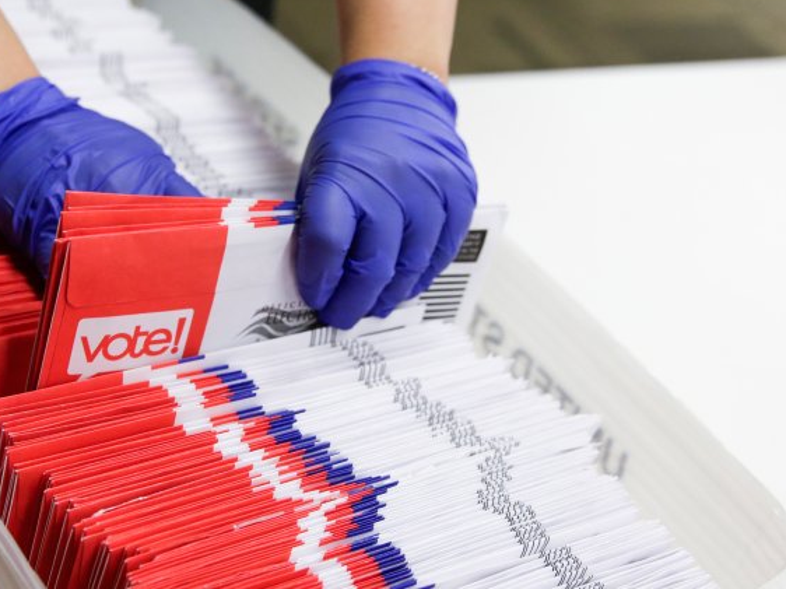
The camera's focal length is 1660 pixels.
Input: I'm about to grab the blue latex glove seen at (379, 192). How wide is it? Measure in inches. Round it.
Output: Approx. 4in.
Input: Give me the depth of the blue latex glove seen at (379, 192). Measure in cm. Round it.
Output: Approx. 86cm.
